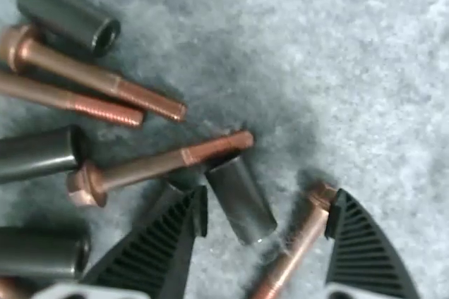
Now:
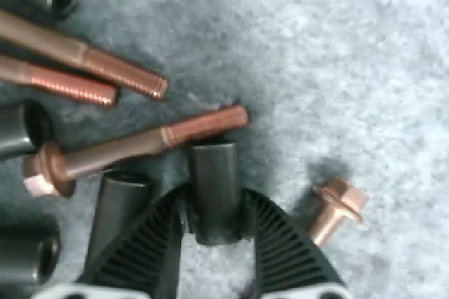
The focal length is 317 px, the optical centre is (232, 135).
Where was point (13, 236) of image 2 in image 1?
[56, 237]
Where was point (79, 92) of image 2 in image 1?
[113, 116]
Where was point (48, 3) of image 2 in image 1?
[93, 45]
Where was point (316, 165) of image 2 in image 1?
[313, 177]
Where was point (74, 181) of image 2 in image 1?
[107, 192]
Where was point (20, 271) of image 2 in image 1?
[60, 267]
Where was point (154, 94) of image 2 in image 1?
[175, 118]
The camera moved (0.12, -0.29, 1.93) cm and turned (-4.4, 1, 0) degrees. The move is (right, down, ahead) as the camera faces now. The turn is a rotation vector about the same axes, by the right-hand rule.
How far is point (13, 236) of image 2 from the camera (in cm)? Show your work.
Match in image 1: (56, 237)
Lens distortion: small
Without the rotation = (56, 237) rotated by (4.4, -1, 0) degrees = (53, 212)
Disparity in x = 53 - 13 = 40 px
Pixels from centre = 53 - 232 = -179 px
Depth = (focal length * move right - pixels from centre * move ahead) / disparity = (317 * 0.12 - (-179) * 1.93) / 40 = (38.04 - (-345.47)) / 40 = 383.51 / 40 = 9.6 cm
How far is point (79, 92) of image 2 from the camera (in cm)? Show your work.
Match in image 1: (113, 116)
Lens distortion: small
Without the rotation = (113, 116) rotated by (4.4, -1, 0) degrees = (106, 91)
Disparity in x = 106 - 79 = 27 px
Pixels from centre = 106 - 232 = -126 px
Depth = (focal length * move right - pixels from centre * move ahead) / disparity = (317 * 0.12 - (-126) * 1.93) / 27 = (38.04 - (-243.18)) / 27 = 281.22 / 27 = 10.4 cm
